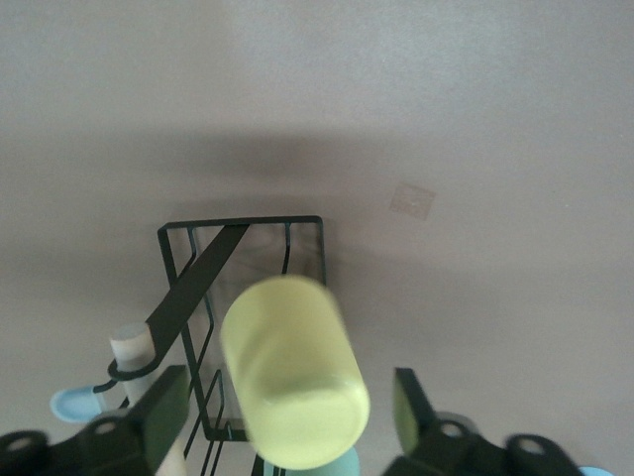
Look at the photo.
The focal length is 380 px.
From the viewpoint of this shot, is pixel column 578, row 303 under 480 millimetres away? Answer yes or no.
Yes
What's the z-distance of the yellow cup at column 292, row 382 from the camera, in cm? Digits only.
16.5
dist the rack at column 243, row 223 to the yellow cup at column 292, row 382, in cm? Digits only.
16.1
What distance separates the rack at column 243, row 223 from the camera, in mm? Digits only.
300
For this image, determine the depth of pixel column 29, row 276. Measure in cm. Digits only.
33.5
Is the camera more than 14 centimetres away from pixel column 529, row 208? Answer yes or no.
Yes
